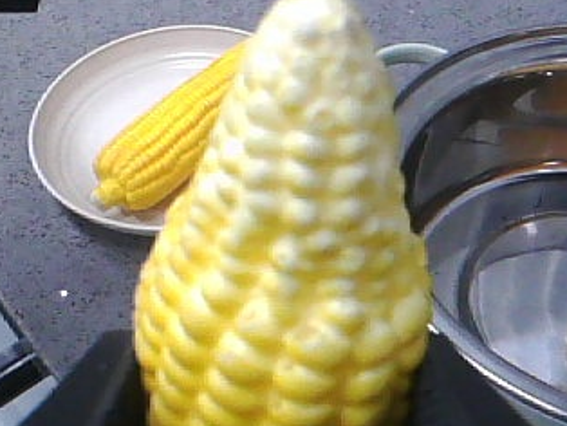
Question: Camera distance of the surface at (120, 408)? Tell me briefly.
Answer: 98 millimetres or so.

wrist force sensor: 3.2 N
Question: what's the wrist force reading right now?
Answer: The wrist force sensor reads 3.2 N.

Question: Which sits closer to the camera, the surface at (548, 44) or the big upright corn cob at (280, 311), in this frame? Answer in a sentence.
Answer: The big upright corn cob at (280, 311) is in front.

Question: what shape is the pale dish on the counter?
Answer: round and shallow

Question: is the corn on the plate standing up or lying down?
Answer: It's lying down.

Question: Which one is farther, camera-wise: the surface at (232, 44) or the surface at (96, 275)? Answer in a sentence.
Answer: That would be the surface at (232, 44).

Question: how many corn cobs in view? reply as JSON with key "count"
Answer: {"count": 2}

